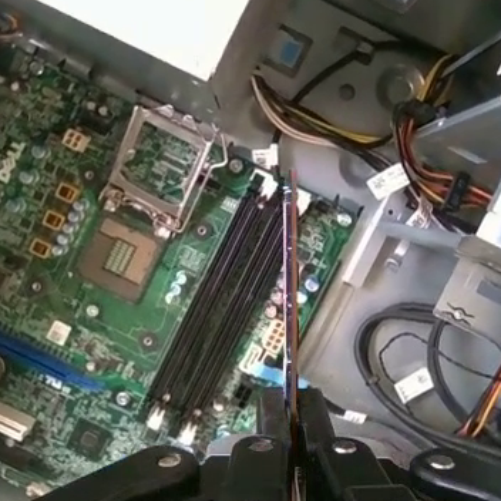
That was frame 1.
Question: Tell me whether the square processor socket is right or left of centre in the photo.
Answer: Left.

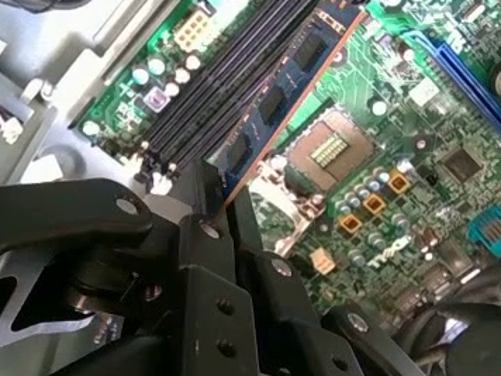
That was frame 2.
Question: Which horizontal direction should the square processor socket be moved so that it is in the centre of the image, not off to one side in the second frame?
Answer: Left.

